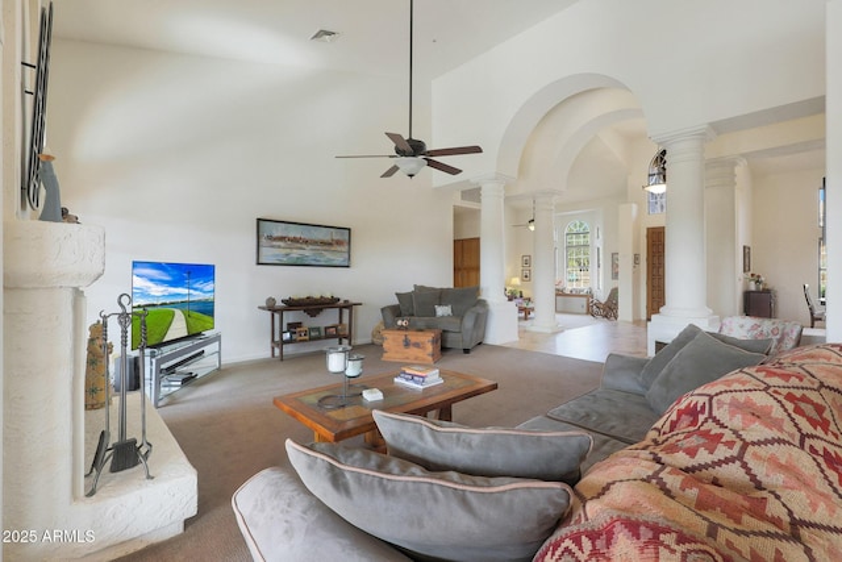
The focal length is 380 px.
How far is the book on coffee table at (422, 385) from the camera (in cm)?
245.3
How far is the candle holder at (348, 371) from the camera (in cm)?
217.2
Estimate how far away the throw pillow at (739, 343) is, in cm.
194.0
